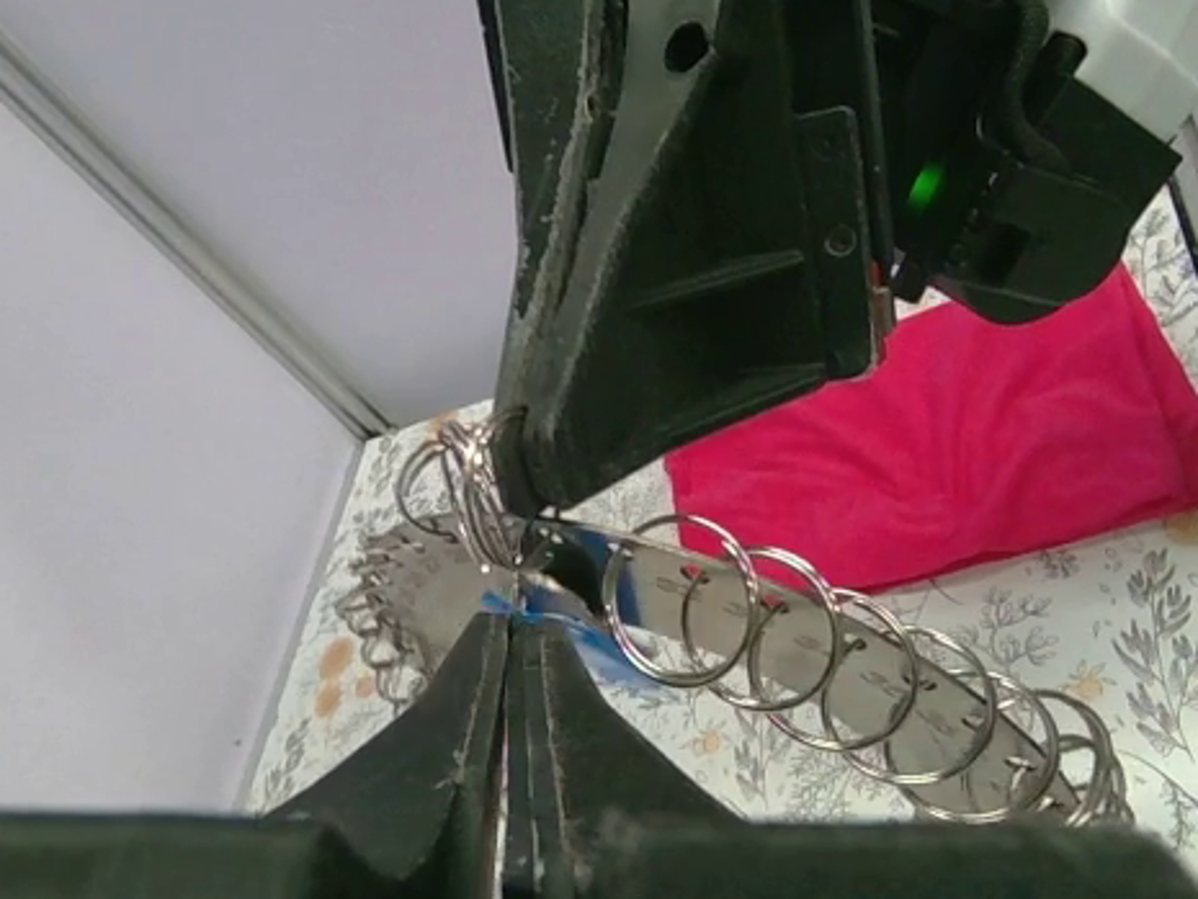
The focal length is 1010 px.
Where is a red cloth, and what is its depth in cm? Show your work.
Location: (990, 444)
Endpoints: (678, 506), (1185, 380)
Size in the image = sqrt((1185 - 678)^2 + (506 - 380)^2) = 522 px
Physical size ≈ 29.9 cm
Distance from the camera = focal length * physical size / size in the image = 1010 * 29.9 / 522 = 57.9 cm
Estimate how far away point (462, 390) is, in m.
1.007
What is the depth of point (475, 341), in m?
0.952
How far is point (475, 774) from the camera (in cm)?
8.7
